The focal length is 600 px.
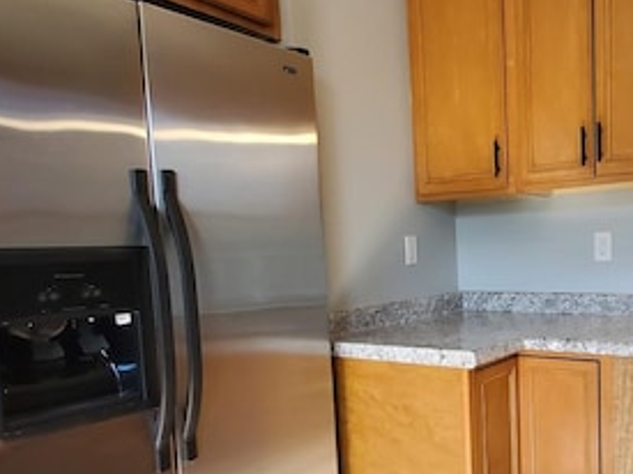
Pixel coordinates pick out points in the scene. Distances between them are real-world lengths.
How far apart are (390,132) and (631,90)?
0.91 metres

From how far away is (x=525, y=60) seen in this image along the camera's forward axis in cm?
207

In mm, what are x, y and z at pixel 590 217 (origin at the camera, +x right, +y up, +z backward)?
(1099, 81, -2220)

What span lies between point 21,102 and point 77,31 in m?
0.20

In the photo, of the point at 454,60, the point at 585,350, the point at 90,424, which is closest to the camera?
the point at 90,424

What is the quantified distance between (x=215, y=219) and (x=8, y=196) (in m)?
0.43

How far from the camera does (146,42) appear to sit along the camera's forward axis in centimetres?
151

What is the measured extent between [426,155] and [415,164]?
0.24 feet

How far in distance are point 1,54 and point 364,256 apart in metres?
1.24

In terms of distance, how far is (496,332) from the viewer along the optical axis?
190cm

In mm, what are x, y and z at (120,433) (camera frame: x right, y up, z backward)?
(-403, -436, -1398)

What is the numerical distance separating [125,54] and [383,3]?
123 cm

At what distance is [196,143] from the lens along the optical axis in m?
1.56

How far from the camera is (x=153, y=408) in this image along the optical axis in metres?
1.43

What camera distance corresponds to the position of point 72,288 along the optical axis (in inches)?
53.6

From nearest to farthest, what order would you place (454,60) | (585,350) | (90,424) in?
(90,424) → (585,350) → (454,60)

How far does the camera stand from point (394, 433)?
5.80ft

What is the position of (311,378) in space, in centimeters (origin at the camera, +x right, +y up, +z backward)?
(0, -42, -176)

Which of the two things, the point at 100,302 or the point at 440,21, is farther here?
the point at 440,21

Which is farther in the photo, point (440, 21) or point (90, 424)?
point (440, 21)

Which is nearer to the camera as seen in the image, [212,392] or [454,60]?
[212,392]

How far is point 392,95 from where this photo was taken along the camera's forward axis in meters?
2.38

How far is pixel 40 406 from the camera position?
132 cm
